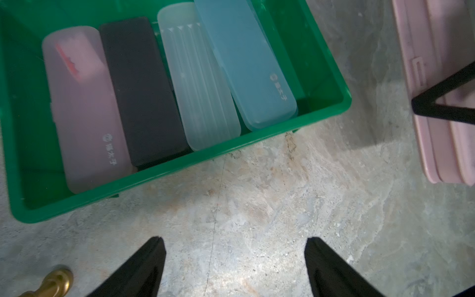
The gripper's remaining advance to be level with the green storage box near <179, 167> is 8.1 centimetres.
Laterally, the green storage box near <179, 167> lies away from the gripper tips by 5.6 centimetres to the left.
